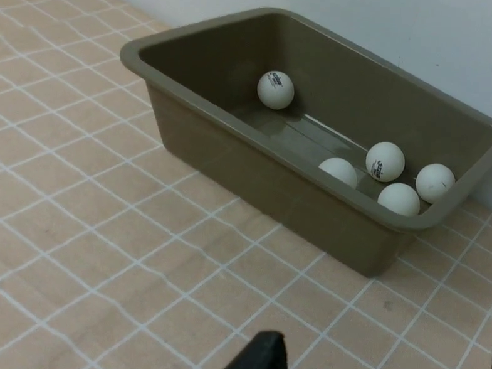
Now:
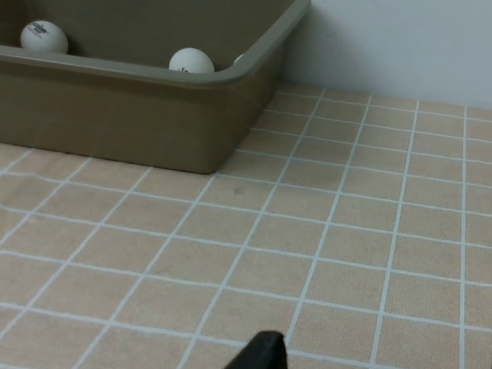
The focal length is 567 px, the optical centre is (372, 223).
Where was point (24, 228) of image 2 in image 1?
[214, 281]
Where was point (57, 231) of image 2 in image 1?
[237, 295]
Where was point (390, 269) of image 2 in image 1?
out of view
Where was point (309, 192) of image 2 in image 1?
[447, 331]
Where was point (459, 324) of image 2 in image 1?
out of view
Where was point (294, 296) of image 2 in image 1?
out of view
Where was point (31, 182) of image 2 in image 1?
[230, 234]
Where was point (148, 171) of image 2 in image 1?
[321, 256]
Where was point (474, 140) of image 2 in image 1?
out of view
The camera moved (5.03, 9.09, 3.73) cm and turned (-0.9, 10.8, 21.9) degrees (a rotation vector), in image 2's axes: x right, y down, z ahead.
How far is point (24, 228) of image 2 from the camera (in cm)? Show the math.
In image 1: (214, 281)
Lens distortion: small
Without the rotation = (214, 281) rotated by (0.9, -10.8, -21.9) degrees = (129, 355)
Parallax in y = 355 - 228 = 127 px
Pixels from centre = 355 - 223 = 132 px
Depth = (focal length · move down - pixels from centre · move ahead) / parallax = (567 · 9.09 - 132 · 3.73) / 127 = (5154.03 - 492.36) / 127 = 4661.67 / 127 = 36.7 cm
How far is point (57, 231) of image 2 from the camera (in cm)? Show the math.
In image 1: (237, 295)
Lens distortion: small
Without the rotation = (237, 295) rotated by (0.9, -10.8, -21.9) degrees = (159, 359)
Parallax in y = 359 - 231 = 128 px
Pixels from centre = 359 - 223 = 136 px
Depth = (focal length · move down - pixels from centre · move ahead) / parallax = (567 · 9.09 - 136 · 3.73) / 128 = (5154.03 - 507.28) / 128 = 4646.75 / 128 = 36.3 cm
